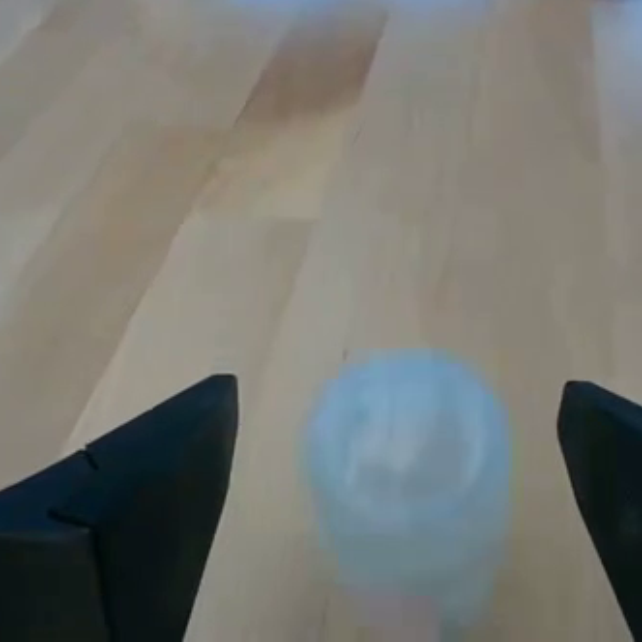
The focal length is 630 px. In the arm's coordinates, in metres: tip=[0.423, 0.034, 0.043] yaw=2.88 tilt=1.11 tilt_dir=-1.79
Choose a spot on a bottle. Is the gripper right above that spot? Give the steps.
Bottle: at (408, 437)
Where the gripper would land: (407, 525)
Gap right in the image ≈ 0.001 m
Gap up in the image ≈ 0.022 m
Image right, in the arm's axes = (cos(yaw), sin(yaw)) = (cos(2.88), sin(2.88)) = (-0.966, 0.259)
Image up, in the arm's axes = (-sin(yaw), cos(yaw)) = (-0.259, -0.966)
Move = gap right × image right + gap up × image up = 0.001 × (-0.966, 0.259) + 0.022 × (-0.259, -0.966) = (-0.007, -0.021) m
Goal = tip + move = (0.423, 0.034) + (-0.007, -0.021) = (0.416, 0.013) m
Length of the move = √((-0.007)² + (-0.021)²) = 0.022 m
Lined up (within 0.02 m)? 0.022 ≥ 0.02, so no
